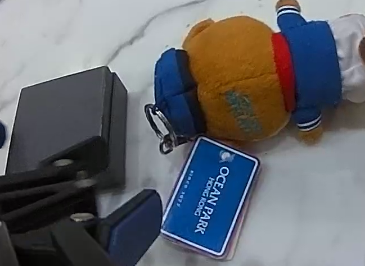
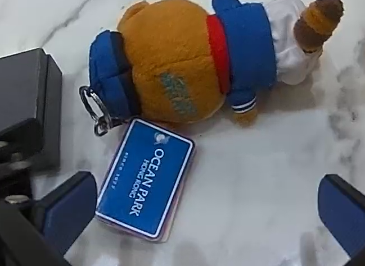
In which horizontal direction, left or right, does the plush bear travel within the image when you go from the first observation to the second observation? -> left
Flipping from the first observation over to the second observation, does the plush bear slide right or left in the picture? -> left
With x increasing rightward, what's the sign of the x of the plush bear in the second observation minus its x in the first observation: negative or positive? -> negative
